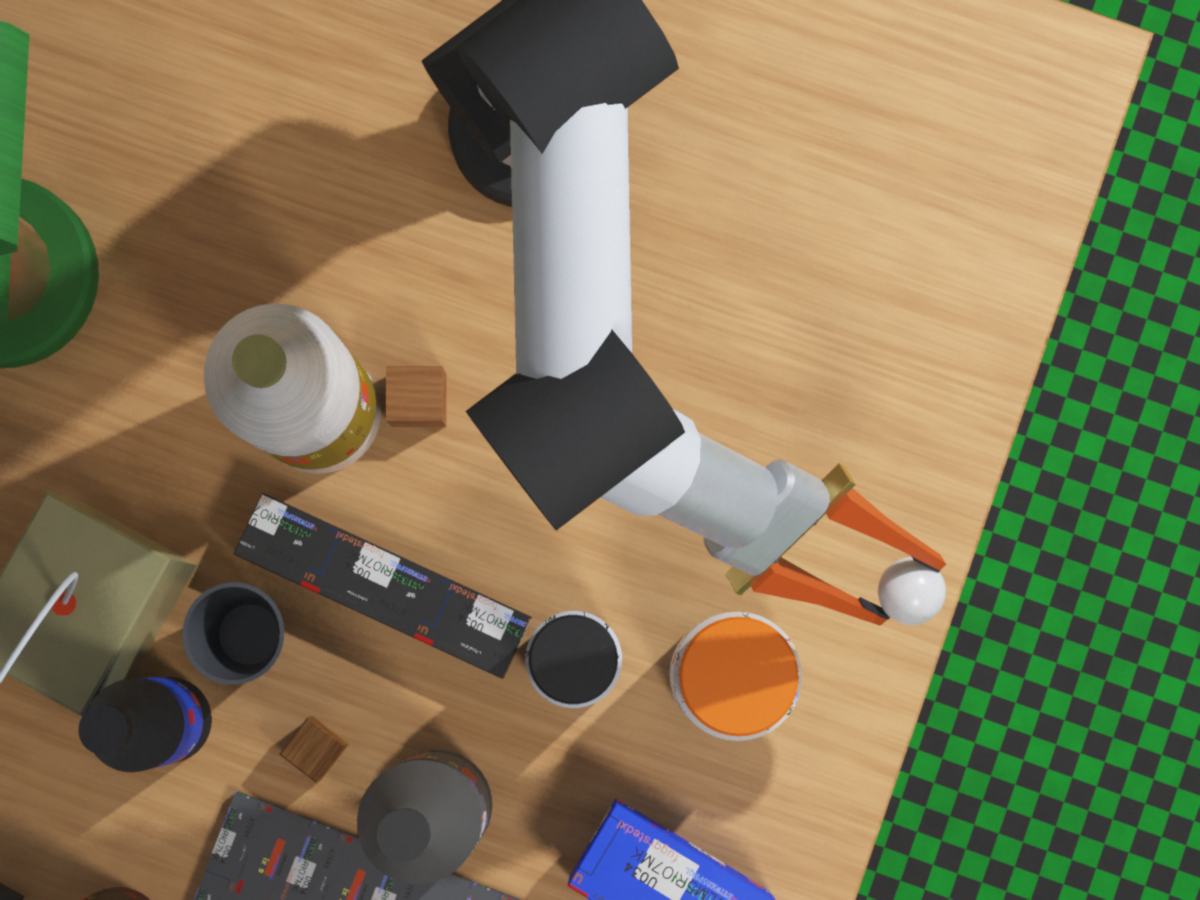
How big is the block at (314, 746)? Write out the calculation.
True span ≈ 3.3 cm
Edges: (299, 768), (328, 729)
Apparent span = √((328 − 299)² + (768 − 729)²) = 49 px
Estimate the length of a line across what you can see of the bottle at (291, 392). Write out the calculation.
True span ≈ 8.5 cm
Edges: (258, 448), (330, 329)
Apparent span = √((330 − 258)² + (448 − 329)²) = 139 px
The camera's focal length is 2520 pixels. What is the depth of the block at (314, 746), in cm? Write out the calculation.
Distance from the camera = focal length × true span ÷ apparent span = 2520 × 3.3 ÷ 49 = 169.7 cm
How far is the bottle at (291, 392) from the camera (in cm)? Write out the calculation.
Distance from the camera = focal length × true span ÷ apparent span = 2520 × 8.5 ÷ 139 = 154.1 cm
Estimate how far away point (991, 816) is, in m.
2.49
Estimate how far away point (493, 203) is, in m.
1.79
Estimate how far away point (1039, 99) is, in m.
1.79
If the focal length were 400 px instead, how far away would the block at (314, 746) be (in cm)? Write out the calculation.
Distance from the camera = focal length × true span ÷ apparent span = 400 × 3.3 ÷ 49 = 26.9 cm
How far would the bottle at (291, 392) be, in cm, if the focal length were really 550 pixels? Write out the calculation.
Distance from the camera = focal length × true span ÷ apparent span = 550 × 8.5 ÷ 139 = 33.6 cm
